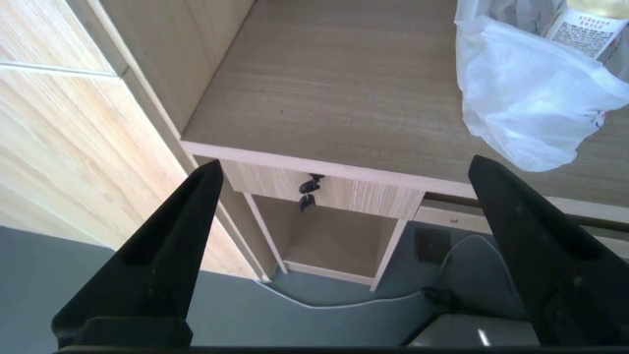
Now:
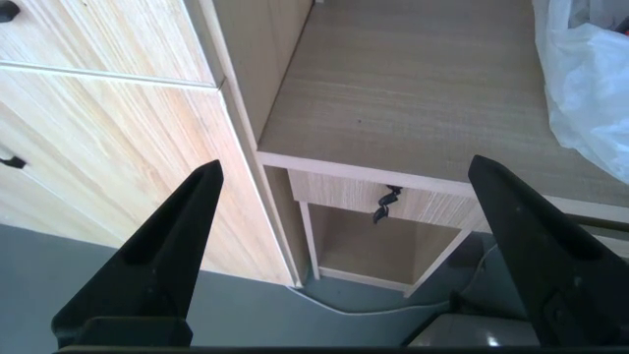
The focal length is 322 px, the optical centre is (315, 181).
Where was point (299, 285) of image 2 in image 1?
[266, 279]
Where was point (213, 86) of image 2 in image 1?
[114, 75]
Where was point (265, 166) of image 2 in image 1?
[195, 156]
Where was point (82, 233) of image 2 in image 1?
[50, 228]
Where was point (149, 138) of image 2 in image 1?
[76, 128]
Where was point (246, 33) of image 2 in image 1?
[151, 26]
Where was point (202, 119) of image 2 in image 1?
[117, 108]
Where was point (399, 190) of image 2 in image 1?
[319, 178]
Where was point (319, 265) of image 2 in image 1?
[284, 259]
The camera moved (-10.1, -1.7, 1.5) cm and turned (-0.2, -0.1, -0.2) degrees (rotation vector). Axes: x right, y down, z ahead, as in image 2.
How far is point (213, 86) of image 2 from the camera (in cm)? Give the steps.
Match in image 1: (114, 75)
Lens distortion: small
With the camera's turn undone = (114, 75) rotated by (0.2, 0.1, 0.2) degrees = (115, 73)
Parallax in x = 115 - 213 = -98 px
Pixels from centre = 115 - 315 = -200 px
Depth = (focal length × move right - pixels from centre × move ahead) / parallax = (322 × (-10.1) - (-200) × 1.5) / (-98) = (-3252.2 - (-300)) / (-98) = -2952.2 / (-98) = 30.1 cm
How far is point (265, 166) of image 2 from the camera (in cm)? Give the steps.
Match in image 1: (195, 156)
Lens distortion: small
With the camera's turn undone = (195, 156) rotated by (0.2, 0.1, 0.2) degrees = (196, 154)
Parallax in x = 196 - 265 = -69 px
Pixels from centre = 196 - 315 = -119 px
Depth = (focal length × move right - pixels from centre × move ahead) / parallax = (322 × (-10.1) - (-119) × 1.5) / (-69) = (-3252.2 - (-178.5)) / (-69) = -3073.7 / (-69) = 44.5 cm
